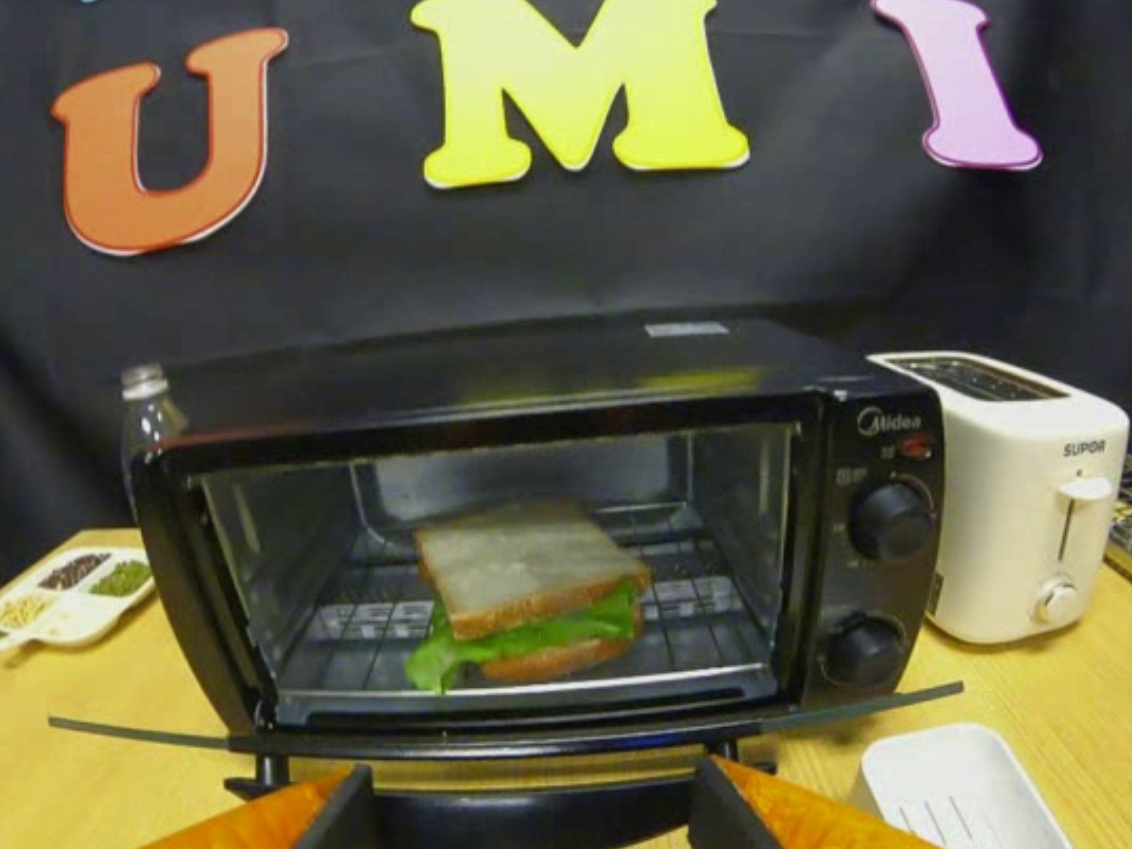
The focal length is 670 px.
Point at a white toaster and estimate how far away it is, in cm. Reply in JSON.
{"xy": [1035, 436], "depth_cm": 26.5}
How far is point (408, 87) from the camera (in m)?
0.571
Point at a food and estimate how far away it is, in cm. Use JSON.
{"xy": [529, 573], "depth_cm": 29.9}
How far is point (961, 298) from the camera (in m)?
0.605
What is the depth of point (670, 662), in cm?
29.1
